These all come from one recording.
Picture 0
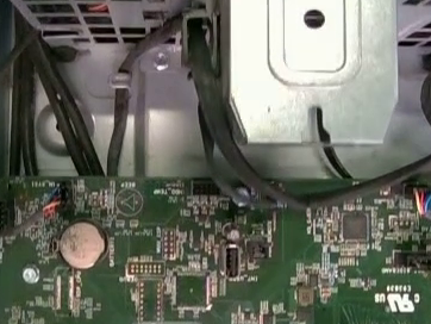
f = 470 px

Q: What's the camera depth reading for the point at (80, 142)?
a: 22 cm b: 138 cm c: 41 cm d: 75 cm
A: a: 22 cm
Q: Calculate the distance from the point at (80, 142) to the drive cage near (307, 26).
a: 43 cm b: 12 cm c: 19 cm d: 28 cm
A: b: 12 cm
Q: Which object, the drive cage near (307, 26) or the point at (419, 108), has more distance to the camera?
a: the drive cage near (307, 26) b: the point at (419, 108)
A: b: the point at (419, 108)
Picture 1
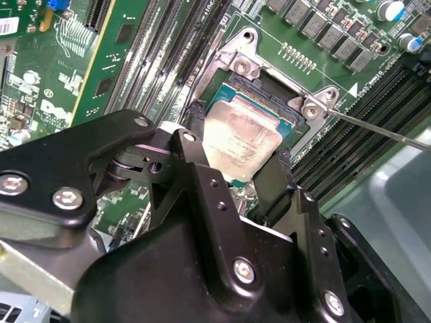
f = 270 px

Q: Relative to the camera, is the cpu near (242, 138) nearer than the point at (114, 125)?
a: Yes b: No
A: b: No
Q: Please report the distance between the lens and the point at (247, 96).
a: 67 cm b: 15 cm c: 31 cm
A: b: 15 cm
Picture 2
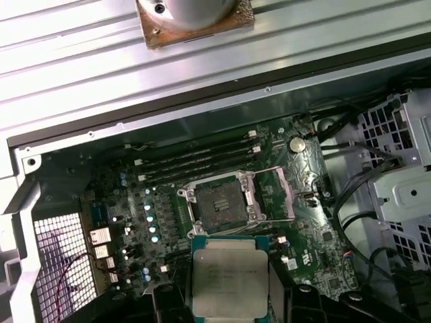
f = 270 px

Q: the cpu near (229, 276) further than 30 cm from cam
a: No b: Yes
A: a: No
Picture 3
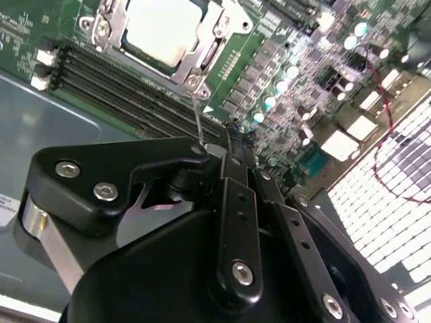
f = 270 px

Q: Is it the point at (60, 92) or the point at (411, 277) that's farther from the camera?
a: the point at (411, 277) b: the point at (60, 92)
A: b: the point at (60, 92)
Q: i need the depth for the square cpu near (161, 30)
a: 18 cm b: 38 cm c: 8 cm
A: a: 18 cm
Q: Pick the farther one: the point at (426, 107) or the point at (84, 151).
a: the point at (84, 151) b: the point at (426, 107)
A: b: the point at (426, 107)
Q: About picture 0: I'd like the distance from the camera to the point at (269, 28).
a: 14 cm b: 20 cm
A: a: 14 cm
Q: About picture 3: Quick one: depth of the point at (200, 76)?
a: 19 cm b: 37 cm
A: a: 19 cm
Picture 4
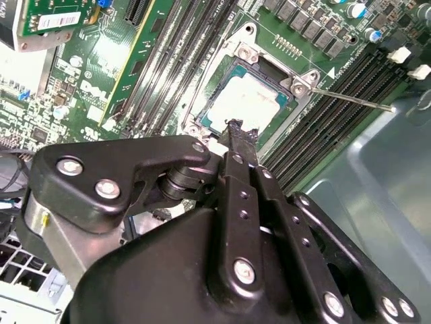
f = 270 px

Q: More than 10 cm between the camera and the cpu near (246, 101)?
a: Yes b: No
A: a: Yes
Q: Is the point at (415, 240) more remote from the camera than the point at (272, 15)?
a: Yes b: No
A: b: No
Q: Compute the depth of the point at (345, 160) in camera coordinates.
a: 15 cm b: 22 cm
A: b: 22 cm
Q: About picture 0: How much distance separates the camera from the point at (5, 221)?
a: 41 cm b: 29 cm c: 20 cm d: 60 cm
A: c: 20 cm
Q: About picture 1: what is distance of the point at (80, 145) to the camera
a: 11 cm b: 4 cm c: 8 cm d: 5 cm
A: c: 8 cm
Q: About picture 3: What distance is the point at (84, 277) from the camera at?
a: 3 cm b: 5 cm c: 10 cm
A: b: 5 cm
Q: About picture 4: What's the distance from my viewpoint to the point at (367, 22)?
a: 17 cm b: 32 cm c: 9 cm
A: a: 17 cm
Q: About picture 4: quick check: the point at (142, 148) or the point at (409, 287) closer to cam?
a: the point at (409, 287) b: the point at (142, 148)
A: b: the point at (142, 148)
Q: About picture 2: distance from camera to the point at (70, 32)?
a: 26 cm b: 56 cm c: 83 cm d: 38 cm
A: d: 38 cm
